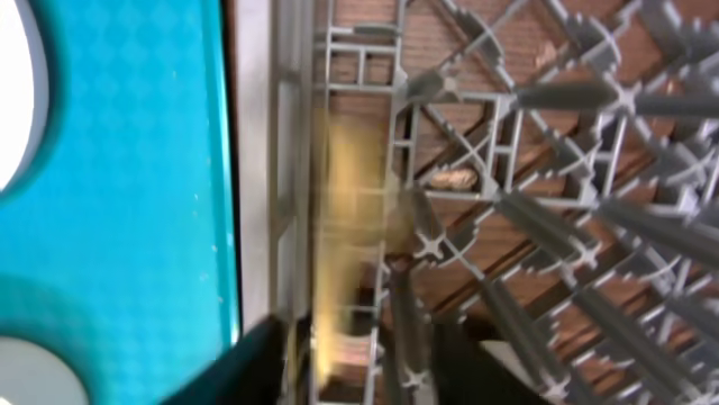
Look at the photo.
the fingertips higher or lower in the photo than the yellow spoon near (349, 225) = lower
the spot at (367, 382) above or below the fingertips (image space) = below
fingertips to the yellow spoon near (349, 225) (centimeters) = 11.4
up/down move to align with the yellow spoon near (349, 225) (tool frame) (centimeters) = 2.7 down
